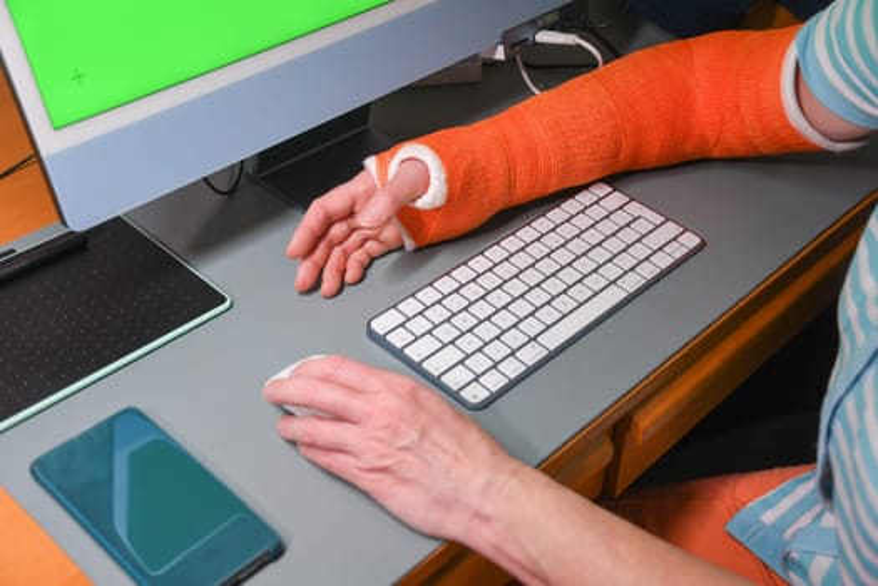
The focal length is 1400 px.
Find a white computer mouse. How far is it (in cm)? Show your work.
Pixel: (286, 375)
Edges: (291, 364), (303, 414)
Apparent span = √((303 − 291)² + (414 − 364)²) = 51 px
True span ≈ 4.0 cm
Depth = focal length × true span ÷ apparent span = 1400 × 4.0 ÷ 51 = 109.8 cm
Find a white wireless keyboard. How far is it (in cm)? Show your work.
Pixel: (532, 293)
Edges: (405, 360), (669, 220)
Apparent span = √((669 − 405)² + (360 − 220)²) = 299 px
True span ≈ 25.6 cm
Depth = focal length × true span ÷ apparent span = 1400 × 25.6 ÷ 299 = 119.9 cm
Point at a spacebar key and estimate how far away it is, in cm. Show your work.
Pixel: (581, 317)
Edges: (542, 344), (624, 290)
Apparent span = √((624 − 542)² + (344 − 290)²) = 98 px
True span ≈ 8.3 cm
Depth = focal length × true span ÷ apparent span = 1400 × 8.3 ÷ 98 = 118.6 cm
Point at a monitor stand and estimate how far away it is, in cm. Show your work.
Pixel: (318, 158)
Edges: (263, 183), (375, 131)
Apparent span = √((375 − 263)² + (183 − 131)²) = 123 px
True span ≈ 12.0 cm
Depth = focal length × true span ÷ apparent span = 1400 × 12.0 ÷ 123 = 136.6 cm
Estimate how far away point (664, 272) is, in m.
1.24
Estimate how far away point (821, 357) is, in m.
1.78
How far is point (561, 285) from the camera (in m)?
1.21
